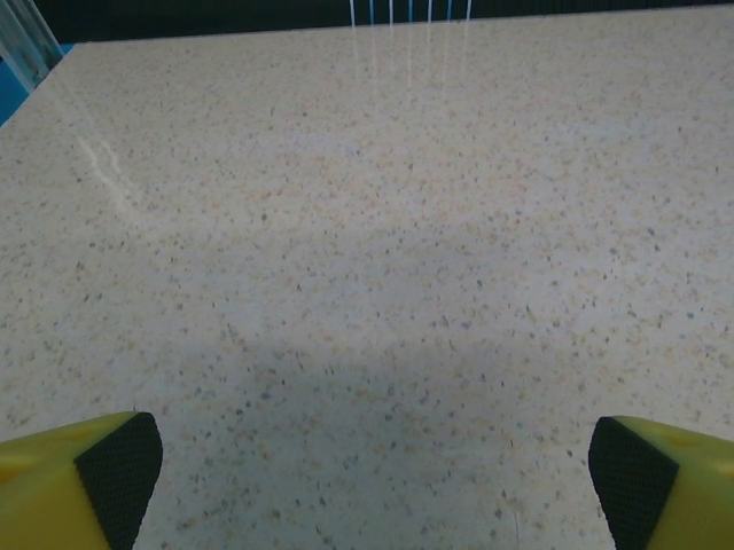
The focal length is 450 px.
The distance between the lens and the spot at (506, 298) is 8.4 inches.
The spot at (326, 354) appears at a camera distance of 8.0 inches.
The spot at (506, 298) and the spot at (220, 386) sit about 5.4 inches from each other.
Between the spot at (125, 96) and the spot at (622, 254), the one lying at greater depth is the spot at (125, 96).
The image puts the spot at (696, 277) at a depth of 8.4 inches.
In the real scene, the spot at (622, 254) and the spot at (696, 277) are separated by 1.3 inches, point to point.
The Euclidean distance from the spot at (392, 353) to the spot at (326, 354) measures 1.2 inches.
The range from the camera to the spot at (392, 353) is 7.9 inches.
